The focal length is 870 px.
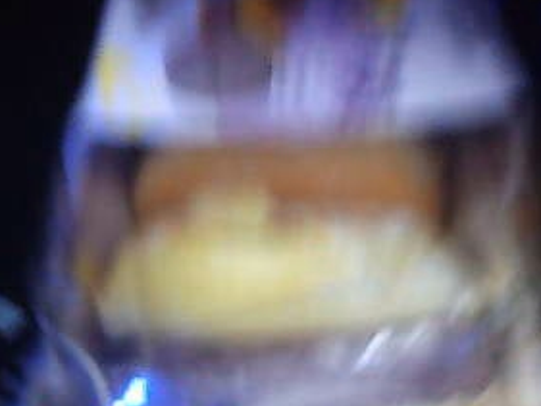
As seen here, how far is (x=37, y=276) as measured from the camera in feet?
0.611

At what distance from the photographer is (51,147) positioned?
0.727ft

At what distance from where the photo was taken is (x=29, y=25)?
266 mm

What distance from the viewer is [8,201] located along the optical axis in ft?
0.675
